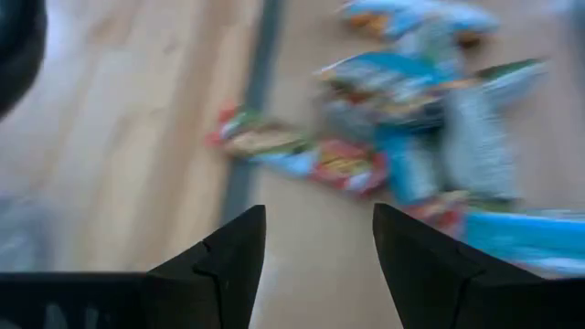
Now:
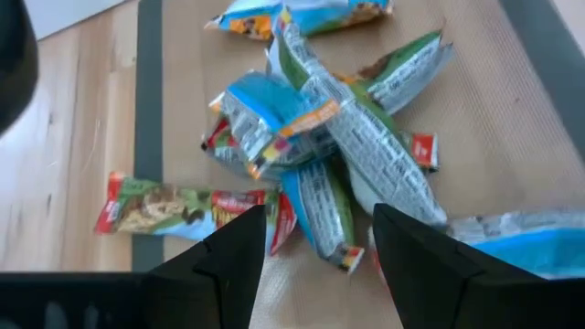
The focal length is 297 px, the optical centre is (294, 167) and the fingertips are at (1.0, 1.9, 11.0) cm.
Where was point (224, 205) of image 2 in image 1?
[329, 148]
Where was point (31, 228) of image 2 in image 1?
[137, 129]
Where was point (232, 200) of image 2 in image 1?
[338, 146]
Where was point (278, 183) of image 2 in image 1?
[381, 140]
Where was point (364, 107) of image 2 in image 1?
[472, 96]
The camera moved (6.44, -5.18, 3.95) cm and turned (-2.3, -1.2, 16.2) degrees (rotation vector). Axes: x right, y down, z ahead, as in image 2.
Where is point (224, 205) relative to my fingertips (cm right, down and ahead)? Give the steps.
In image 1: (329, 148)
Lens distortion: small
Corrected for the turn = (329, 148) rotated by (2.3, 1.2, -16.2) degrees = (327, 126)
Parallax in x = 327 - 224 = 103 px
Pixels from centre = 327 - 294 = 33 px
Depth = (focal length * move right - pixels from centre * move ahead) / parallax = (297 * 6.44 - 33 * 3.95) / 103 = (1912.68 - 130.35) / 103 = 1782.33 / 103 = 17.3 cm
Right of the camera = (x - centre x) * depth / focal length = (224 - 294) * 17.3 / 297 = -4.1 cm
Down from the camera = (y - centre y) * depth / focal length = (205 - 167) * 17.3 / 297 = 2.2 cm
From the fingertips = (right, down, depth) - fingertips = (-4.1, 2.2, 17.3) - (1.0, 1.9, 11.0) = (-5.1, 0.3, 6.3) cm
Would the fingertips close on that exact spot? no
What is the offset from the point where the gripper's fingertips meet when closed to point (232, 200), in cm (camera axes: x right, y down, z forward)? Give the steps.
In image 1: (338, 146)
Lens distortion: small
Corrected for the turn = (338, 146) rotated by (2.3, 1.2, -16.2) degrees = (335, 122)
Parallax in x = 335 - 232 = 103 px
Pixels from centre = 335 - 294 = 41 px
Depth = (focal length * move right - pixels from centre * move ahead) / parallax = (297 * 6.44 - 41 * 3.95) / 103 = (1912.68 - 161.95) / 103 = 1750.73 / 103 = 17.0 cm
Right of the camera = (x - centre x) * depth / focal length = (232 - 294) * 17.0 / 297 = -3.5 cm
Down from the camera = (y - centre y) * depth / focal length = (200 - 167) * 17.0 / 297 = 1.9 cm
From the fingertips = (right, down, depth) - fingertips = (-3.5, 1.9, 17.0) - (1.0, 1.9, 11.0) = (-4.5, 0.0, 6.0) cm
Would the fingertips close on that exact spot? no
